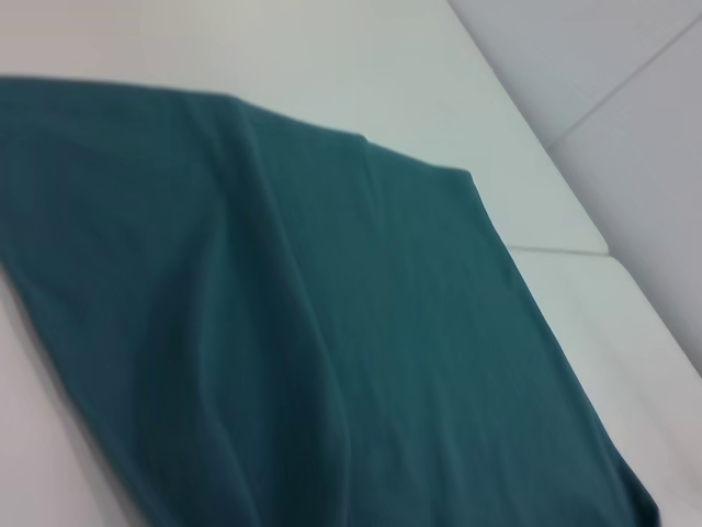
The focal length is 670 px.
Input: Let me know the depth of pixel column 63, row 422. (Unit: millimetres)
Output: Approximately 300 millimetres.
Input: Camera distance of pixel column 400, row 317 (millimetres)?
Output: Roughly 501 millimetres from the viewpoint.
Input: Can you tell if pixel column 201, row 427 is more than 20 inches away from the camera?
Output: No
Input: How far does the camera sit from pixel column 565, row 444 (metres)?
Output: 0.54 metres.
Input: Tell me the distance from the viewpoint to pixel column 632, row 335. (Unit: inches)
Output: It's 30 inches away.
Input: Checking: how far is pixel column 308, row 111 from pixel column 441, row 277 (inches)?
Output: Estimated: 8 inches.
